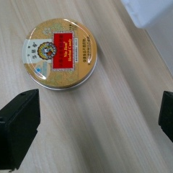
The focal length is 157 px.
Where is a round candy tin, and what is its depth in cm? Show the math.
Pixel: (60, 53)
Edge pixels: (22, 54), (96, 54)
Apparent size = 96 − 22 = 74 px
Real size ≈ 6.8 cm
Distance = focal length × real size / apparent size = 157 × 6.8 / 74 = 14.4 cm
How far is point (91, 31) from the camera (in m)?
0.18
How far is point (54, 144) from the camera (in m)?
0.15
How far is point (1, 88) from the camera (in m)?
0.16
